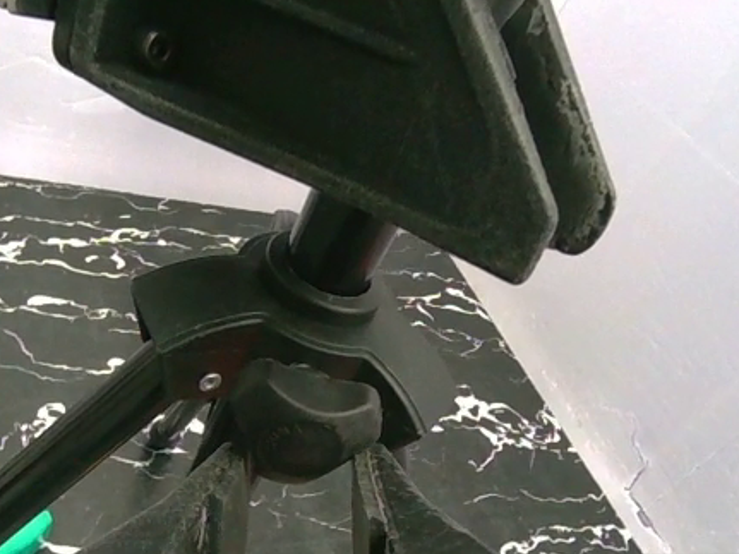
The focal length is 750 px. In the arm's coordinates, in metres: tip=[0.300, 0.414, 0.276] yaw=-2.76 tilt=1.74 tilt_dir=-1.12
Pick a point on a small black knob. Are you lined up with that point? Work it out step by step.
Small black knob: pixel (306, 414)
Going straight down, the gripper lands at: (296, 457)
Gap right in the picture: about -0.006 m
Gap up in the picture: about -0.012 m, ignoring height (the point only appears above the landing spot because of the viewpoint)
Picture right, in the arm's axes = (cos(yaw), sin(yaw)) = (cos(-2.76), sin(-2.76)) = (-0.928, -0.372)
Picture up, in the arm's axes = (-sin(yaw), cos(yaw)) = (0.372, -0.928)
Move = gap right * picture right + gap up * picture up = -0.006 * (-0.928, -0.372) + (-0.012) * (0.372, -0.928) = (0.001, 0.013) m
New position = tip + move = (0.300, 0.414) + (0.001, 0.013) = (0.301, 0.427) m
Distance to move = sqrt(0.001^2 + 0.013^2) = 0.013 m
Lined up (within 0.02 m)? 0.013 < 0.02, so yes
